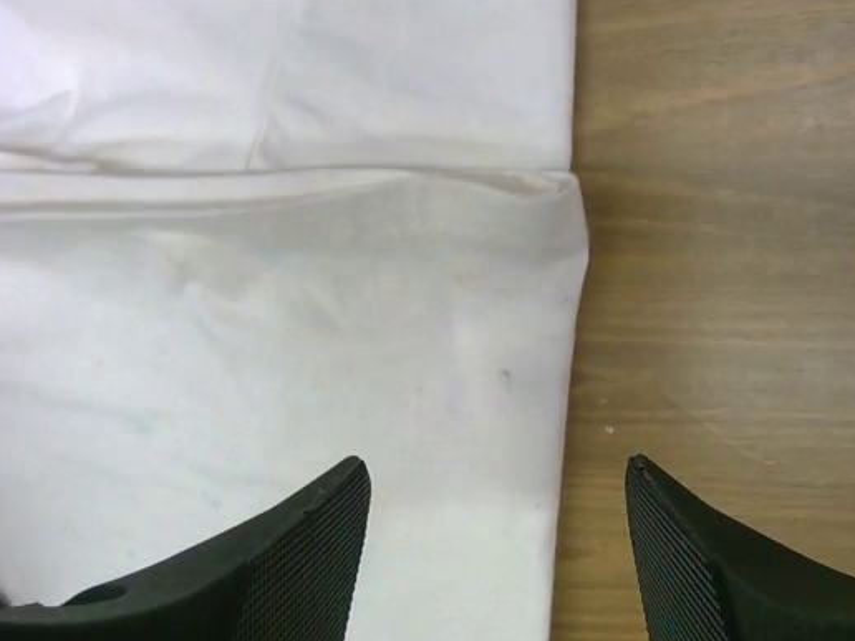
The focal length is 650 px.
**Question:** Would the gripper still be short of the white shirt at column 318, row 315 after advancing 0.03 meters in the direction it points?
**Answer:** Yes.

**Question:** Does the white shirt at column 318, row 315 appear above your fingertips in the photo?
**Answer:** Yes.

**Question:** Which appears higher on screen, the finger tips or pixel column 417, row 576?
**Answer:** The finger tips are higher in the 2D image.

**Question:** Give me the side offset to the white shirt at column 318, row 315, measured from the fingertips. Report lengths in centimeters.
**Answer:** Just about 5.8 centimeters left.

